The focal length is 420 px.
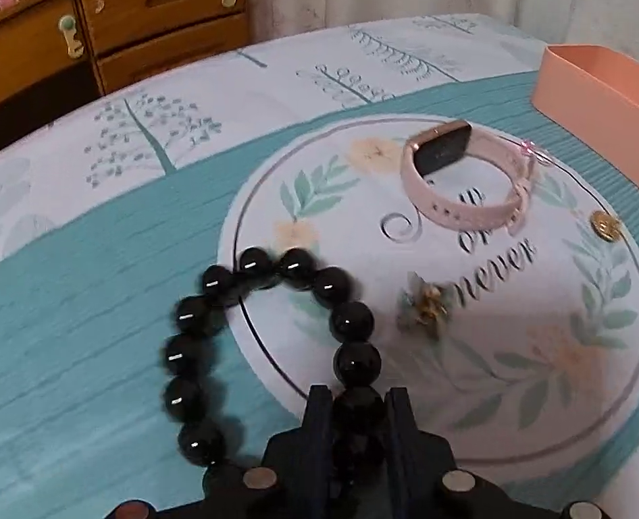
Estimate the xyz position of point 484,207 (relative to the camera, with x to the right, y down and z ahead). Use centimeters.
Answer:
(7.0, -2.3, 16.6)

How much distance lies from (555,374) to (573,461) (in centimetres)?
3.4

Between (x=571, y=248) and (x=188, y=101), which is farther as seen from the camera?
(x=188, y=101)

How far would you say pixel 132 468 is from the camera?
112 millimetres

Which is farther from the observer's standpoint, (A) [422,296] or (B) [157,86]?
(B) [157,86]

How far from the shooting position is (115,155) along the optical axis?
222mm

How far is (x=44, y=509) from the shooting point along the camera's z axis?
0.327ft

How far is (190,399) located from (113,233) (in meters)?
0.100

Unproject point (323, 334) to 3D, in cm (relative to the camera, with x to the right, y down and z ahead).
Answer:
(0.1, 2.6, 14.4)

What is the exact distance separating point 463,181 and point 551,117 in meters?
0.120

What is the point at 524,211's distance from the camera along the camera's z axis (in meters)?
0.177

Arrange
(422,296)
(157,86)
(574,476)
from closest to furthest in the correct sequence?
(574,476) < (422,296) < (157,86)

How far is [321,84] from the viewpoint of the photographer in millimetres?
267

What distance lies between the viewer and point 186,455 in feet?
0.360

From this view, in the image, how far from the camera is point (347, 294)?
0.148 m

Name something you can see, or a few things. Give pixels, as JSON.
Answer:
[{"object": "black bead bracelet", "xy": [273, 353]}]

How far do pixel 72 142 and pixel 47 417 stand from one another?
19.2cm

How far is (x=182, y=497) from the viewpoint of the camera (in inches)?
4.23
